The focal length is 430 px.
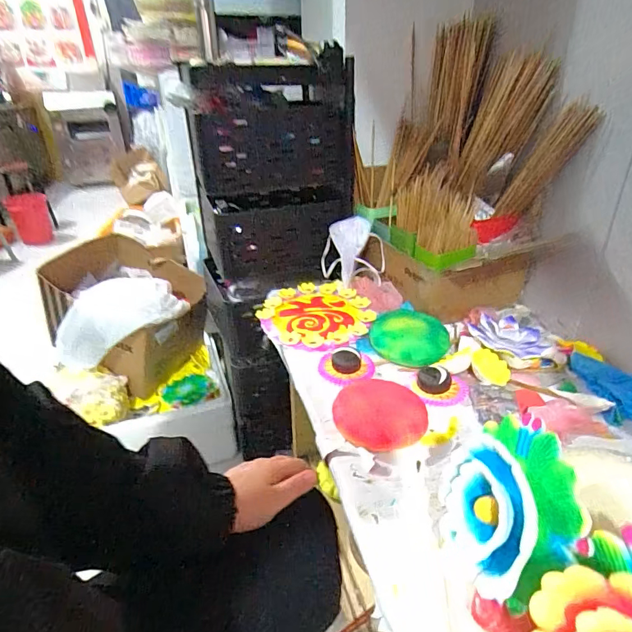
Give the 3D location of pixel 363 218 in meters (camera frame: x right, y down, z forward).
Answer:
(0.091, -0.188, 0.820)

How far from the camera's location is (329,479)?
33.16 inches

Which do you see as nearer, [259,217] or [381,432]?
[381,432]

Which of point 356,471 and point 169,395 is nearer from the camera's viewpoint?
point 356,471

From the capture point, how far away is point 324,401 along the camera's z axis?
56.0 centimetres

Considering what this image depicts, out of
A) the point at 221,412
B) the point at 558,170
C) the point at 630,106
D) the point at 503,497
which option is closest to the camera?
the point at 503,497

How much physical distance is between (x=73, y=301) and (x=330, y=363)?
694 millimetres

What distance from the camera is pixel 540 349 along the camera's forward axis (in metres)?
0.605

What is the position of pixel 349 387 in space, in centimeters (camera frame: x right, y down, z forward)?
(4.5, 9.4, 56.3)

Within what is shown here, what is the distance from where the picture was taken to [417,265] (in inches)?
27.65

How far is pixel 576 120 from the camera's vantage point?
62.1 cm

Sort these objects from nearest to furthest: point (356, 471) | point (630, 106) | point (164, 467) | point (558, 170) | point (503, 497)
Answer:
point (503, 497) → point (164, 467) → point (356, 471) → point (630, 106) → point (558, 170)

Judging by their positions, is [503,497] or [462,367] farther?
[462,367]

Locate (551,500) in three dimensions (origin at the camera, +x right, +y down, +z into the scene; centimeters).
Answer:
(14.6, 11.5, 26.5)

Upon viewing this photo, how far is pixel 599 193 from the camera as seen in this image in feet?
1.969

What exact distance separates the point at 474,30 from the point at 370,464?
2.452 feet

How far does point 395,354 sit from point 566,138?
0.410 m

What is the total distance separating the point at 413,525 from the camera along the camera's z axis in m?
0.399

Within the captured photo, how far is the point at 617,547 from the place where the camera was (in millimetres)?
233

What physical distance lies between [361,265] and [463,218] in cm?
20.1

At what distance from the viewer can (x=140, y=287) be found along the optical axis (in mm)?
1065

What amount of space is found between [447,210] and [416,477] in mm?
436

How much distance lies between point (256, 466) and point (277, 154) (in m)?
0.529
